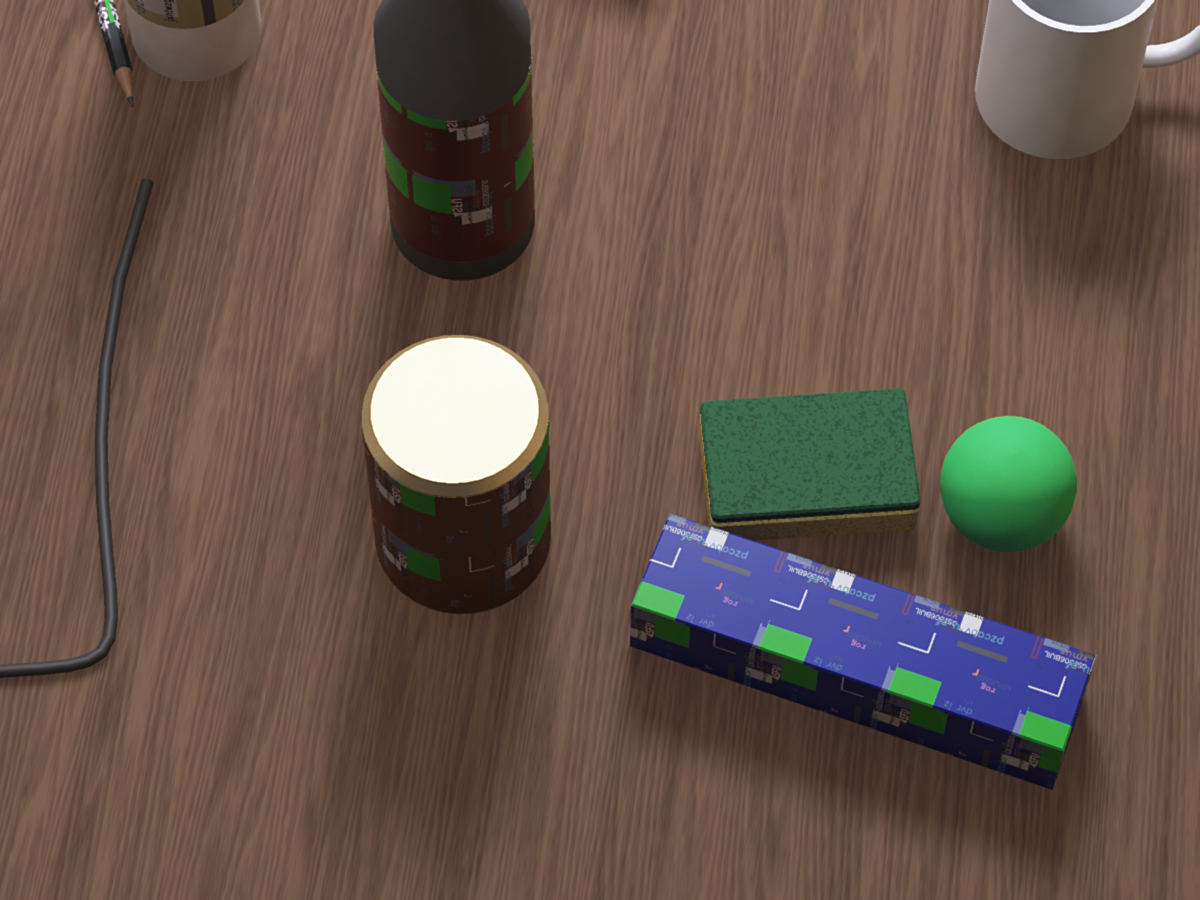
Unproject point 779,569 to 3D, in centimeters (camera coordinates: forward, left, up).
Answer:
(142.1, -7.3, -4.9)

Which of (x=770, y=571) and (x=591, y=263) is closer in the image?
(x=770, y=571)

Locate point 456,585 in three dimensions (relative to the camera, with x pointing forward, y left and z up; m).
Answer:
(1.426, 0.059, -0.055)

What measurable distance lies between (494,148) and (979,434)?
0.768ft

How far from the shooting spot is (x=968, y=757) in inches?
55.80

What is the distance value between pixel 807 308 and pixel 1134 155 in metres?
0.170

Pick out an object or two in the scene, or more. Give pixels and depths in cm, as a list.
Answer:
- sponge [809,464]: 146.1 cm
- box [860,650]: 140.3 cm

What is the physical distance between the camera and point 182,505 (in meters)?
1.479

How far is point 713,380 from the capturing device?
1510 mm

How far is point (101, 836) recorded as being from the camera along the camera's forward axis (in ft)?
4.607

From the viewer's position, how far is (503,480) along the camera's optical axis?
136.3 centimetres

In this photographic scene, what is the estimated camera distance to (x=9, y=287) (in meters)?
1.532

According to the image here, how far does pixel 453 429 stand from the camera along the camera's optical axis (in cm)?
137.1

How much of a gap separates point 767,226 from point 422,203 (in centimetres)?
16.3

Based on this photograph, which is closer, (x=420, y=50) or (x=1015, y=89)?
(x=420, y=50)

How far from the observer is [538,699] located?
1.435m

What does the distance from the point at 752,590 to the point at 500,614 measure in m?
0.111
